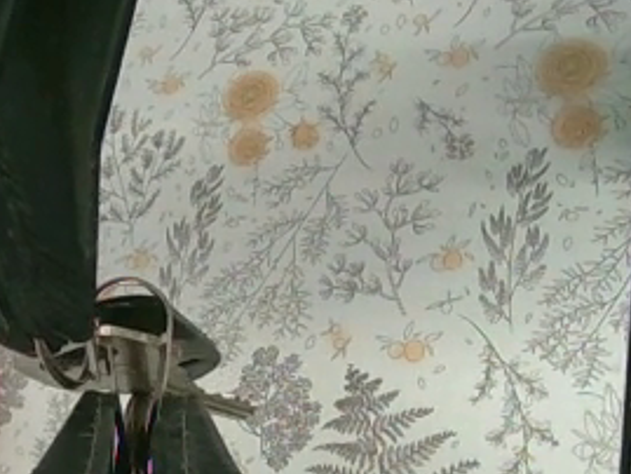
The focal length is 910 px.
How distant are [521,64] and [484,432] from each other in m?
0.23

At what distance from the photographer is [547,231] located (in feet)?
1.76

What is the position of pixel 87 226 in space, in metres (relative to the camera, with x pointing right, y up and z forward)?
(-0.032, 0.002, 0.125)

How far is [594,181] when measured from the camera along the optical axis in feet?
1.78

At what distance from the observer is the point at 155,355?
0.13m

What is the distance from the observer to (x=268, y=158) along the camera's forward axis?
61.3 centimetres

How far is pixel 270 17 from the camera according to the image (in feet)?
2.18

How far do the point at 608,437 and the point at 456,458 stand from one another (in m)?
0.07

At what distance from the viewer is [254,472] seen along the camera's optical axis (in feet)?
1.71

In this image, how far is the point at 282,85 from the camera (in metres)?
0.64

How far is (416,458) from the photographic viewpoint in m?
0.50

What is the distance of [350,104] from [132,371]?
49.6 centimetres

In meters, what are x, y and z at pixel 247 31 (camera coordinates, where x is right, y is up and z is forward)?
(-0.051, 0.146, 0.666)

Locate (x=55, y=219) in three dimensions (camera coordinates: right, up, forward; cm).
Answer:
(-3.5, 0.2, 11.8)

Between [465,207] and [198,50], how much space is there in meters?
0.24

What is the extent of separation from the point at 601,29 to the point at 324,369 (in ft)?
0.85

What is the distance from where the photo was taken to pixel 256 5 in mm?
674

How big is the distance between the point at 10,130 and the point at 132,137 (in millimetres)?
554
